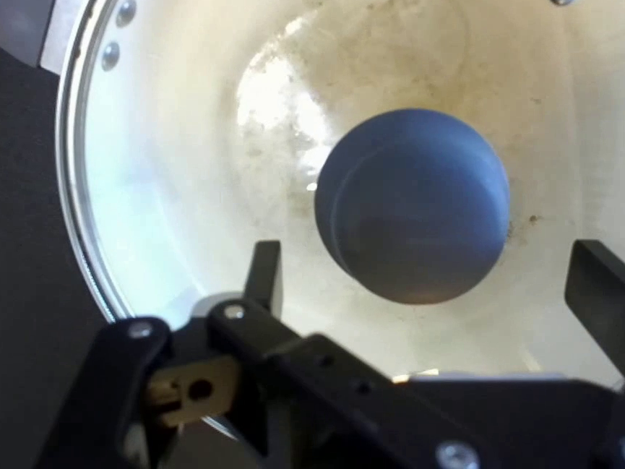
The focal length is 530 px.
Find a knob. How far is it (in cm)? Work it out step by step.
Pixel: (412, 205)
Edge pixels: (412, 108), (412, 304)
Size in the image = 304 - 108 = 196 px
True size: about 6.5 cm
Distance from the camera = focal length * true size / size in the image = 530 * 6.5 / 196 = 17.6 cm
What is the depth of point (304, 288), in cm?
29.5
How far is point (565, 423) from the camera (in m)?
0.086
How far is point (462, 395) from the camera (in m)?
0.093
